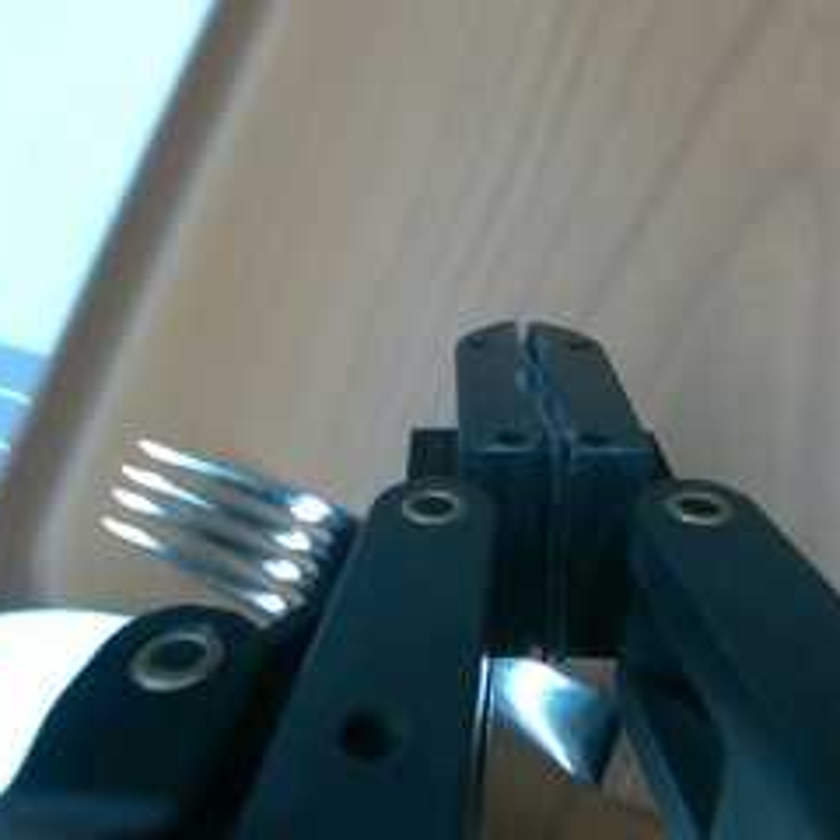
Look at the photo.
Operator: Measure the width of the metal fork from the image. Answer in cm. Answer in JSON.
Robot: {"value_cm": 2.2}
